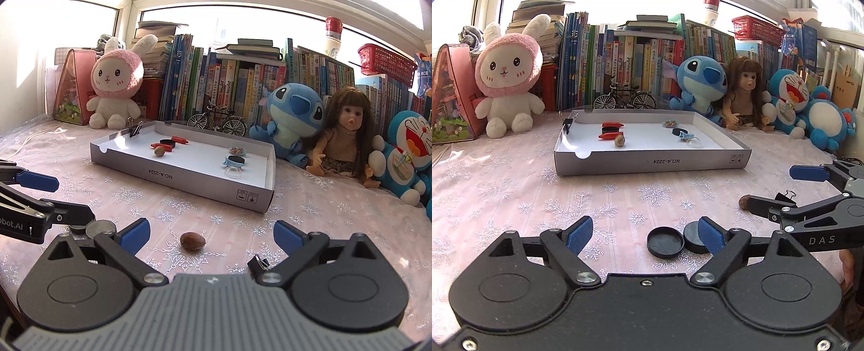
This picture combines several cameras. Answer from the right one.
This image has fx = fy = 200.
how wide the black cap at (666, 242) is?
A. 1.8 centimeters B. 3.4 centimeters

B. 3.4 centimeters

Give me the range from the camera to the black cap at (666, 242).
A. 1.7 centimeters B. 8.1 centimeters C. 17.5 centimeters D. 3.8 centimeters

C. 17.5 centimeters

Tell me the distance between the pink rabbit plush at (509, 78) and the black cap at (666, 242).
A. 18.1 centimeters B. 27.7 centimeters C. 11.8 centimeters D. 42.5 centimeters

D. 42.5 centimeters

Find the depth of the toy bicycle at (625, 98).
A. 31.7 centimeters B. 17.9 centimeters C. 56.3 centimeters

C. 56.3 centimeters

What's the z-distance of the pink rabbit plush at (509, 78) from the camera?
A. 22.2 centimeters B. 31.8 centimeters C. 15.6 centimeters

B. 31.8 centimeters

